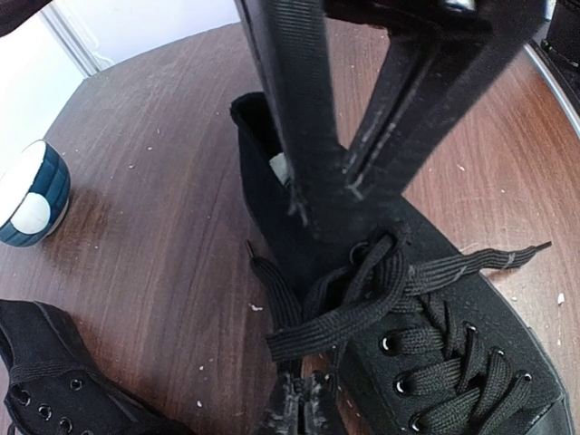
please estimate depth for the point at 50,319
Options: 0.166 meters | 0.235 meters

0.166 meters

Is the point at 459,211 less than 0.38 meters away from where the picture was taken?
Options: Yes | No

Yes

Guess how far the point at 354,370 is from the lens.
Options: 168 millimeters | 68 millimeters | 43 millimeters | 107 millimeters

107 millimeters

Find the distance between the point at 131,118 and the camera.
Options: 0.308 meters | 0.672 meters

0.308 meters

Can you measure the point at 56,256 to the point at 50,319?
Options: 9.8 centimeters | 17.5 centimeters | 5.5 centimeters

9.8 centimeters

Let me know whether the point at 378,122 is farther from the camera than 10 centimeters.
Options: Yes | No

No

